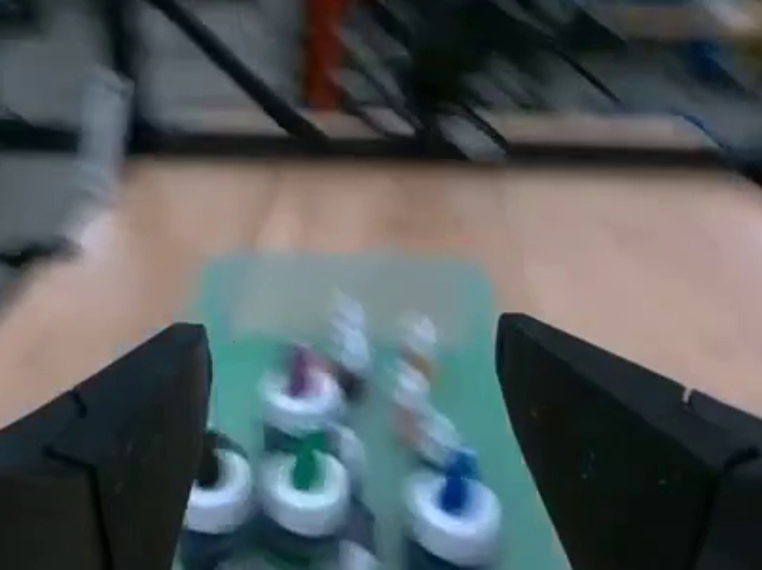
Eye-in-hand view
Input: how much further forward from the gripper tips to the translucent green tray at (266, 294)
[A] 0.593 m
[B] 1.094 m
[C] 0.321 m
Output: C
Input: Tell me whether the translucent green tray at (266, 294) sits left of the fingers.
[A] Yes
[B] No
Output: A
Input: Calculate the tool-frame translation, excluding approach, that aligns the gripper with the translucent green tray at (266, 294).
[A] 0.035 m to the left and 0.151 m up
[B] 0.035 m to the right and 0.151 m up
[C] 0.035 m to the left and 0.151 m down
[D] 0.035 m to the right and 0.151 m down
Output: C
